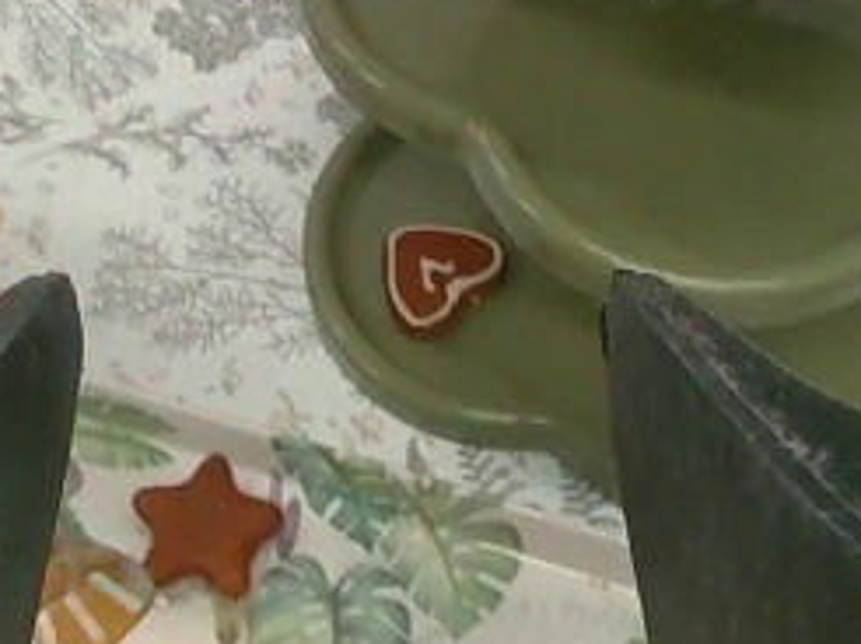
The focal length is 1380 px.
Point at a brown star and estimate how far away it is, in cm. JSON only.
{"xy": [204, 526], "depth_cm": 47.0}
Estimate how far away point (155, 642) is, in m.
0.467
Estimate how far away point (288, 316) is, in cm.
53.9
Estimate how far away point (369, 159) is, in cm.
56.3
